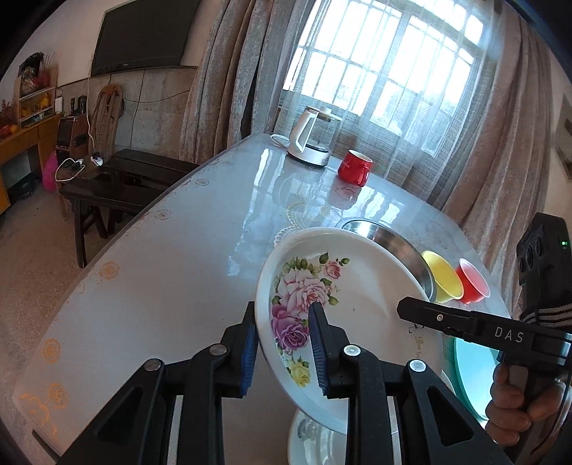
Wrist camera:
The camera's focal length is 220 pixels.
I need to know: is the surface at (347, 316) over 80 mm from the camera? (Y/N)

Y

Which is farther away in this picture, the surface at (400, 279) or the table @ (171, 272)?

table @ (171, 272)

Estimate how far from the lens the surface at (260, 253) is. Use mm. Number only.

287

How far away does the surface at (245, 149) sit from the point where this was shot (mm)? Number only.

572

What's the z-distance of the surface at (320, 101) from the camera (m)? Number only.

0.906

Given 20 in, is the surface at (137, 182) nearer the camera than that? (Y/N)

N

